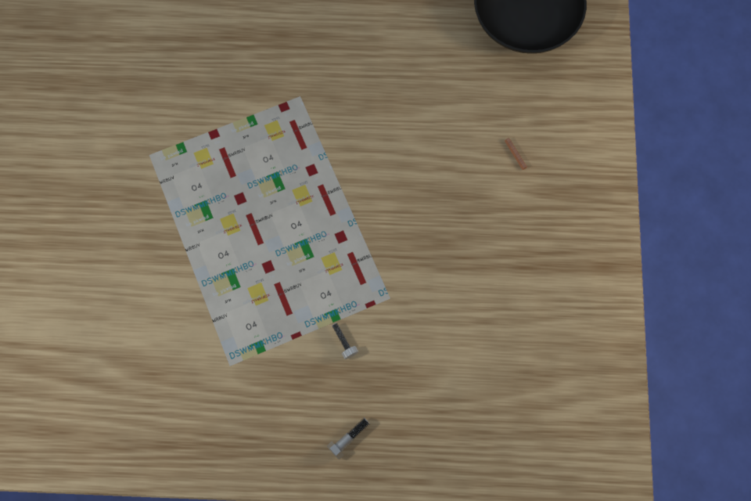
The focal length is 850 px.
Query: What's the camera depth reading for the bolt at (345, 344)?
(A) 490 mm (B) 1012 mm
Result: (B)
Query: What's the camera depth reading for the surface at (278, 110)?
(A) 549 mm (B) 1111 mm (C) 781 mm
Result: (B)
Query: What's the camera depth reading for the surface at (619, 333)?
(A) 1026 mm (B) 672 mm
Result: (A)
Query: What's the camera depth reading for the surface at (483, 265)?
(A) 1562 mm (B) 2321 mm (C) 1051 mm (D) 3450 mm
Result: (C)
